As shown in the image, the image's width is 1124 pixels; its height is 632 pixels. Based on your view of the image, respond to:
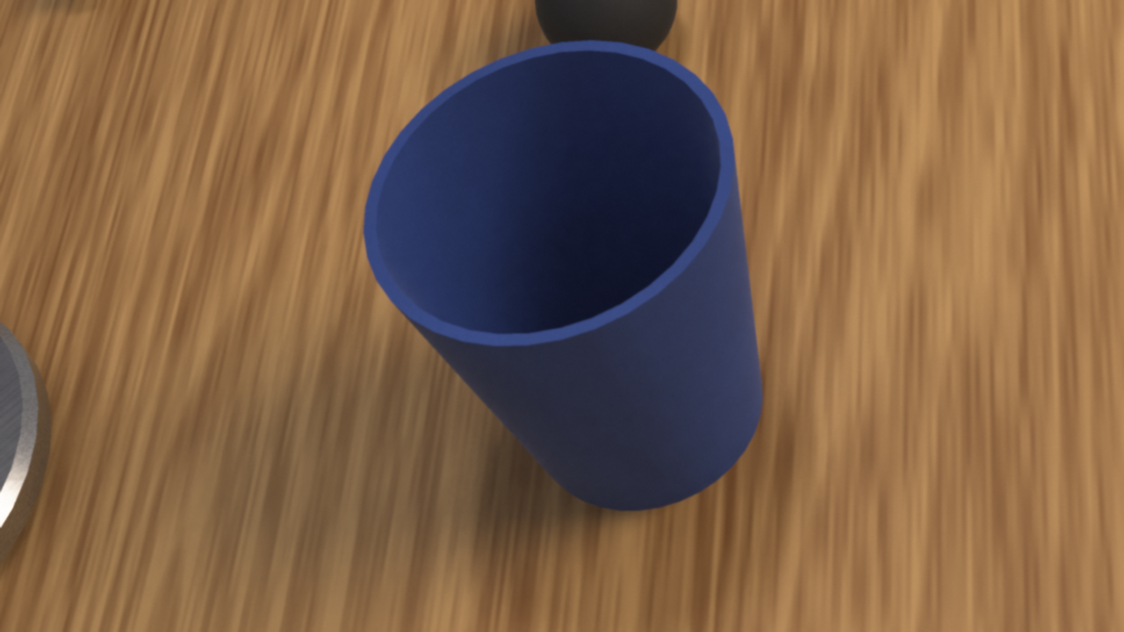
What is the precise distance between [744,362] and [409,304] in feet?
0.280

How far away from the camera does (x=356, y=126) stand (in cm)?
63.0

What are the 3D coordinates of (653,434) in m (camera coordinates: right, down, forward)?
(0.021, 0.027, 0.492)

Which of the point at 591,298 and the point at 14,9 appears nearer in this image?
the point at 591,298

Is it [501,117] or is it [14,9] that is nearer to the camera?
[501,117]

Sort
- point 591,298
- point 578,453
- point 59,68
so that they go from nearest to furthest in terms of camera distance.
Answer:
point 578,453 < point 591,298 < point 59,68

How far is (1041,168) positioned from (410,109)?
18.4 centimetres

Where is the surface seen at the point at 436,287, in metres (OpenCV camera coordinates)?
(-0.029, -0.007, 0.504)

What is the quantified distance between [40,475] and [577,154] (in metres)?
0.176

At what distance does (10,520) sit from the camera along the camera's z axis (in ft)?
1.864

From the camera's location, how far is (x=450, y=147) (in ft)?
1.652

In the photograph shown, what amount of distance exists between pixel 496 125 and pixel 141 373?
148 mm

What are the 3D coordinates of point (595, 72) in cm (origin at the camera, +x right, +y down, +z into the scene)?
(0.8, -5.6, 49.8)

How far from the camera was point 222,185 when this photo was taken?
24.85 inches

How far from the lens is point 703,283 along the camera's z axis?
0.460 metres

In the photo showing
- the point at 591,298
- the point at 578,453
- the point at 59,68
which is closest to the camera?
the point at 578,453

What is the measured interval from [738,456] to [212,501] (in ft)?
0.460

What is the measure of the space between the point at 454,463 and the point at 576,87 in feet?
0.350

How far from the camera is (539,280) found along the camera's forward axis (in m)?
0.538

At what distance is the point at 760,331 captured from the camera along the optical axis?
1.796 feet

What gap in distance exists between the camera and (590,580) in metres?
0.519

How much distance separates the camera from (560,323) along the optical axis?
0.549 meters
